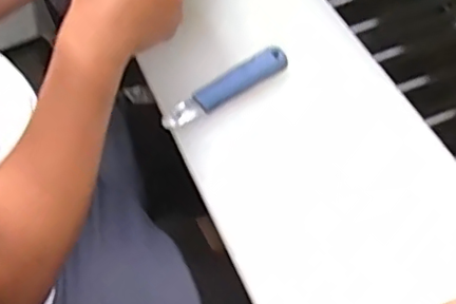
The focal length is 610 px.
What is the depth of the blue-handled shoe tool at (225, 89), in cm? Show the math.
Edges: (162, 124), (285, 53)
Real size across the view ~ 15.6 cm
Size in pixels = sqrt((285 - 162)**2 + (124 - 53)**2) = 142 px
Depth = focal length * real size / size in pixels = 610 * 15.6 / 142 = 67.0 cm
